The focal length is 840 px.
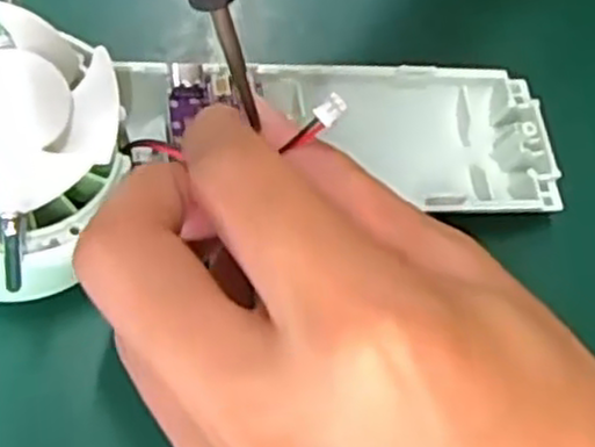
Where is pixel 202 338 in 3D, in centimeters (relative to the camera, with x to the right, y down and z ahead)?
(-1.7, 2.0, 14.6)

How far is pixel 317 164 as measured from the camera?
19.0 cm

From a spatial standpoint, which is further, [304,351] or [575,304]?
[575,304]

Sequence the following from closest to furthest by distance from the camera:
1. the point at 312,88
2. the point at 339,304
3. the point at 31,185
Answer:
1. the point at 339,304
2. the point at 31,185
3. the point at 312,88

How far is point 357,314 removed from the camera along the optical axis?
135 millimetres

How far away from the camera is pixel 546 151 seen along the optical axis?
239 millimetres

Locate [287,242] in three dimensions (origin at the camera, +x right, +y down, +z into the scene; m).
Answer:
(-0.002, 0.003, 0.145)

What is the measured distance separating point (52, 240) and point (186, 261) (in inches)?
1.93

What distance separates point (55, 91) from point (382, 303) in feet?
0.303

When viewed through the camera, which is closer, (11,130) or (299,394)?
(299,394)

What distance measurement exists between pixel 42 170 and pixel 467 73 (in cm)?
12.5

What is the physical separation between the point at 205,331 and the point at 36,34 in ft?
0.284

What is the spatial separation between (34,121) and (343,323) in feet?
0.284

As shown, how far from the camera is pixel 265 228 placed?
0.484ft

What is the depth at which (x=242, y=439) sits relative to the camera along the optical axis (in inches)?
5.52

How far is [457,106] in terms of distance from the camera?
24.5 cm

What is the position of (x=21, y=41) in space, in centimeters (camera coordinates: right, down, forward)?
(-6.3, -4.2, 18.5)

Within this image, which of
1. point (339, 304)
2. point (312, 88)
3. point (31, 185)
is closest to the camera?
point (339, 304)

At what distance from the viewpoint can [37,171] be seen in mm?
176

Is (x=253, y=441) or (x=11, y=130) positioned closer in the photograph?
(x=253, y=441)

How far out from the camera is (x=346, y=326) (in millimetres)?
135

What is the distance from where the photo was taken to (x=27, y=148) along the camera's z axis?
0.577ft
